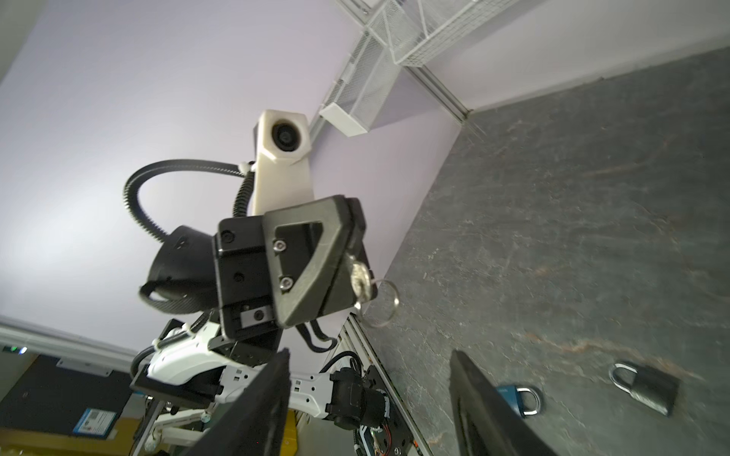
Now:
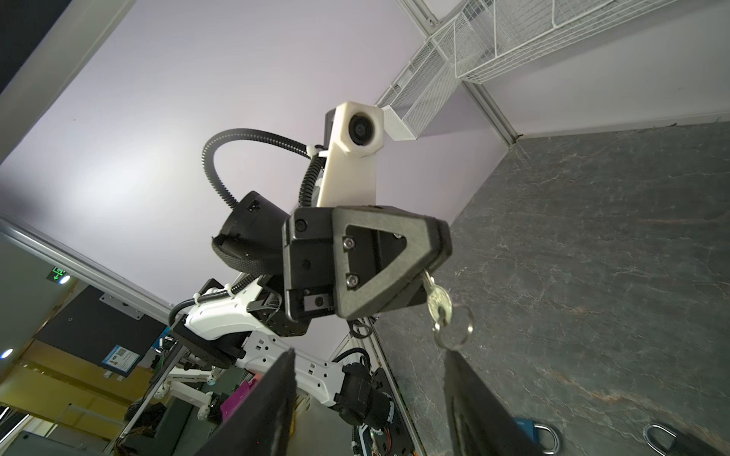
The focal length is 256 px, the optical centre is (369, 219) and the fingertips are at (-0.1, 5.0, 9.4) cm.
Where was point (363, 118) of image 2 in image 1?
[285, 125]
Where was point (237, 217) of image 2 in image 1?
[165, 259]
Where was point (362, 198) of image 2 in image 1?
[297, 201]
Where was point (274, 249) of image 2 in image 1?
[211, 280]
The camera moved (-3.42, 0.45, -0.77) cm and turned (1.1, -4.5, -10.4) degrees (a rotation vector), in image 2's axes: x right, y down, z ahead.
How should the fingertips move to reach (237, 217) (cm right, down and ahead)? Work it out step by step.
Match in image 1: (165, 259)
Lens distortion: small
Without the rotation = (165, 259) rotated by (-1.1, 4.5, 10.4) degrees = (192, 228)
Disparity in x = 192 - 237 = -45 px
Pixels from centre = 192 - 369 = -177 px
Depth = (focal length × move right - pixels from centre × move ahead) / disparity = (256 × (-3.42) - (-177) × (-0.77)) / (-45) = (-875.52 - 136.29) / (-45) = -1011.81 / (-45) = 22.5 cm
Right of the camera = (x - centre x) × depth / focal length = (237 - 369) × 22.5 / 256 = -11.6 cm
Down from the camera = (y - centre y) × depth / focal length = (217 - 219) × 22.5 / 256 = -0.2 cm
From the fingertips = (right, down, depth) - fingertips = (-11.6, -0.2, 22.5) - (-0.1, 5.0, 9.4) = (-11.5, -5.2, 13.1) cm
Is that point where the fingertips would close? no
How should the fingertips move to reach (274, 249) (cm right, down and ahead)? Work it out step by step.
Match in image 1: (211, 280)
Lens distortion: small
Without the rotation = (211, 280) rotated by (-1.1, 4.5, 10.4) degrees = (229, 256)
Disparity in x = 229 - 274 = -45 px
Pixels from centre = 229 - 369 = -140 px
Depth = (focal length × move right - pixels from centre × move ahead) / disparity = (256 × (-3.42) - (-140) × (-0.77)) / (-45) = (-875.52 - 107.8) / (-45) = -983.32 / (-45) = 21.9 cm
Right of the camera ≈ -8.1 cm
Down from the camera ≈ 2.3 cm
From the fingertips = (right, down, depth) - fingertips = (-8.1, 2.3, 21.9) - (-0.1, 5.0, 9.4) = (-8.0, -2.7, 12.5) cm
Is that point where the fingertips would close? no
